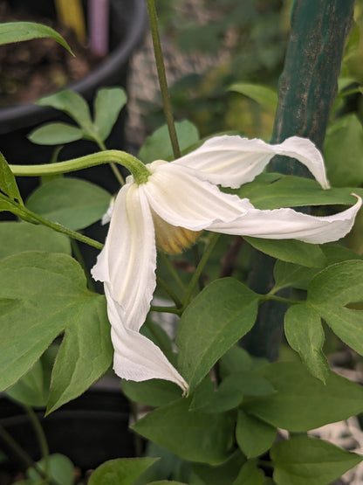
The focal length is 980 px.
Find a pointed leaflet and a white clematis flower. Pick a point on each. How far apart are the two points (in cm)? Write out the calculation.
Pointed leaflet: pixel (214, 326), depth: about 21.1 cm
White clematis flower: pixel (183, 222), depth: about 21.0 cm
Difference in the image plane: about 2.3 cm
Depth difference = 21.1 - 21.0 = 0.1 cm
Total distance = sqrt(difference in the image plane^2 + depth difference^2) = sqrt(2.3^2 + 0.1^2) = 2.3 cm
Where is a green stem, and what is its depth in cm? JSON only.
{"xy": [85, 164], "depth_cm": 20.5}
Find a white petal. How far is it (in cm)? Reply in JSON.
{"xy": [249, 158], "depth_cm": 22.6}
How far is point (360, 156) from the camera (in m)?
0.255
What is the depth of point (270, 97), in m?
0.271
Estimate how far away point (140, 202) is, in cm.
21.1
